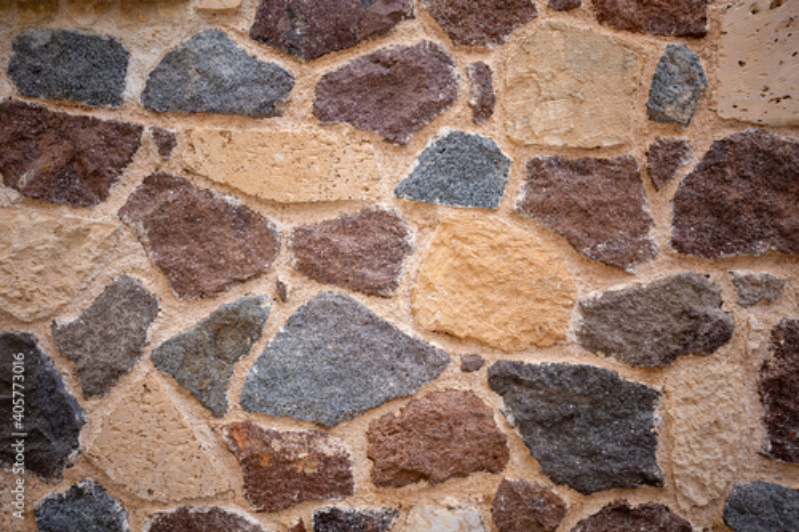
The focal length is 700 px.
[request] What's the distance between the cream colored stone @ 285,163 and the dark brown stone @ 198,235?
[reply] approximately 16.9 centimetres
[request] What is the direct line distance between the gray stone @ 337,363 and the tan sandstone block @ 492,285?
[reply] approximately 26.2 centimetres
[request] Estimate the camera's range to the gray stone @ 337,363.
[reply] approximately 104.9 centimetres
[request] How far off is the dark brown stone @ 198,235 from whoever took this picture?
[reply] approximately 104.7 centimetres
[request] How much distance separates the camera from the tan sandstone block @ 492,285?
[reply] approximately 105.8 centimetres
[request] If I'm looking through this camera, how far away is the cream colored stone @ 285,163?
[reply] approximately 104.8 centimetres
